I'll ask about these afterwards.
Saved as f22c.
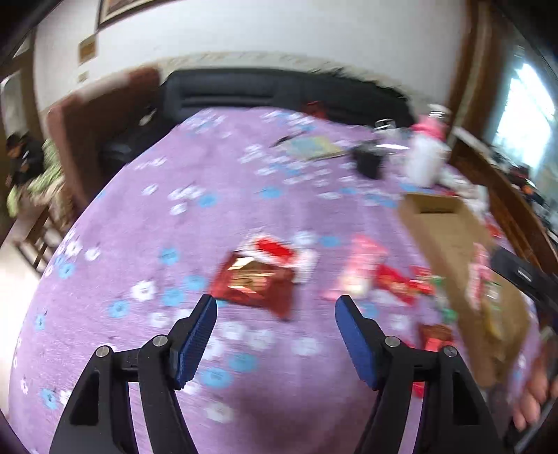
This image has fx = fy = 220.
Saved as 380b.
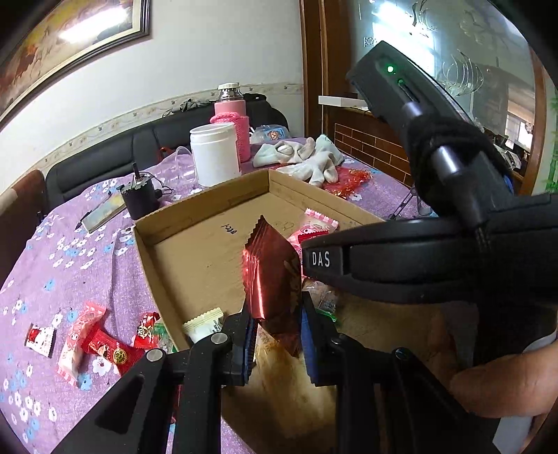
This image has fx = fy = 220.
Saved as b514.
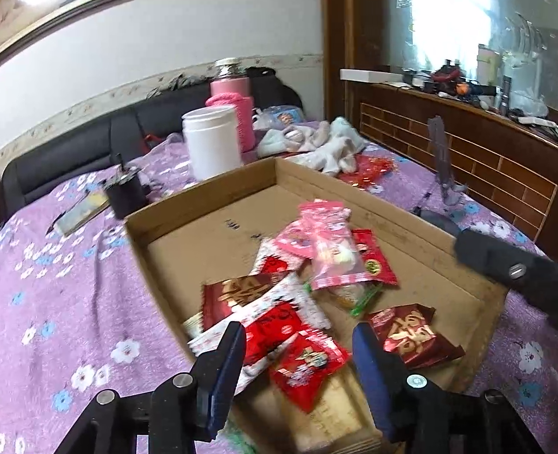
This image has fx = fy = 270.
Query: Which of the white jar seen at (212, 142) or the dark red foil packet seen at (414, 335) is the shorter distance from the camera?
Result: the dark red foil packet
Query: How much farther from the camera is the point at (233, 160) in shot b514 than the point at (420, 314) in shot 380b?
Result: 25.8 cm
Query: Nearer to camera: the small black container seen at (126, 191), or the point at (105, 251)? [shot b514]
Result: the point at (105, 251)
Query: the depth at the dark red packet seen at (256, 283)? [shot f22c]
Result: approx. 18.1 cm
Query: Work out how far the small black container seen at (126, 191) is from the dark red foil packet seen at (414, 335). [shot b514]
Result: approx. 37.2 cm
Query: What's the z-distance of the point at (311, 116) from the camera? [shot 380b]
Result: approx. 139.7 cm
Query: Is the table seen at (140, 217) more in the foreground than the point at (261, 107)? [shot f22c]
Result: yes
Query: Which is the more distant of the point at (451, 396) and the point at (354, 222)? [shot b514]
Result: the point at (354, 222)
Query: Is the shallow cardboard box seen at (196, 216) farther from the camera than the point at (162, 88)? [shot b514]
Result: no
